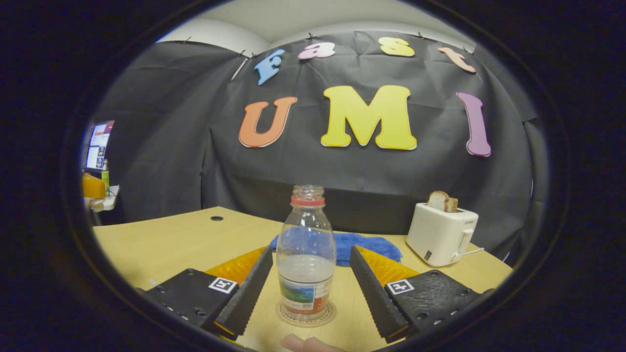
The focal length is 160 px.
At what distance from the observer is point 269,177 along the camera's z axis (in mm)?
662

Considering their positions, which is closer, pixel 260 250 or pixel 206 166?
pixel 260 250

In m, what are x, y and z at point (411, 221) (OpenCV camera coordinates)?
(0.361, 0.177, 0.484)

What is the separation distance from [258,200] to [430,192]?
713 millimetres

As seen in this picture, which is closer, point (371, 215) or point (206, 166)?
point (371, 215)

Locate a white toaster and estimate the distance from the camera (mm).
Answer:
(440, 234), 271 mm

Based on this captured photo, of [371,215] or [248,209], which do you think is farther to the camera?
[248,209]

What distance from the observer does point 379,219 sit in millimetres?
524

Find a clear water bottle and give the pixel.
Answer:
(306, 259)

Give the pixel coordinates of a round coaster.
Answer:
[306, 322]

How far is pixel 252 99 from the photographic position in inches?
30.69

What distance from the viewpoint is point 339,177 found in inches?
22.07

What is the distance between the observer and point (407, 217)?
1.603ft

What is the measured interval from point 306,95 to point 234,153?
1.650 ft

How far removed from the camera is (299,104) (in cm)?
65.1

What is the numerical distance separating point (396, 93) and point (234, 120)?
0.885 m

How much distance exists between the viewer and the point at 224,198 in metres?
0.795

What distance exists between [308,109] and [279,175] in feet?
1.164

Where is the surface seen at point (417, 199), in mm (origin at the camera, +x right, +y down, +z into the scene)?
(367, 79, 467)

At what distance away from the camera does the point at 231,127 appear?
808 mm
